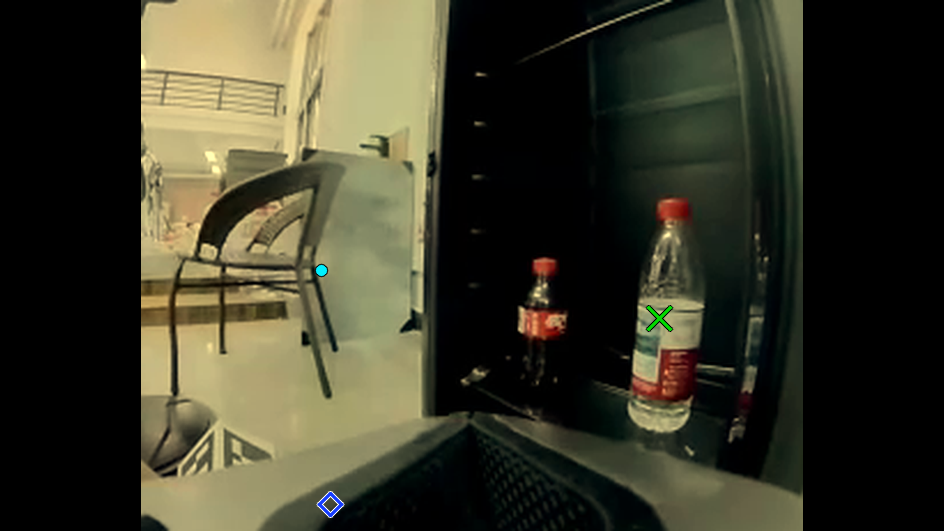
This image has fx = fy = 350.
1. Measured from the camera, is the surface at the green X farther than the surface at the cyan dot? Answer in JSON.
{"value": false}
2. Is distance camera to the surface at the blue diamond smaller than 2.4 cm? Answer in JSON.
{"value": false}
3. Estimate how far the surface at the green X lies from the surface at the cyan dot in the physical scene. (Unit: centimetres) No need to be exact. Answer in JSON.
{"value_cm": 140}
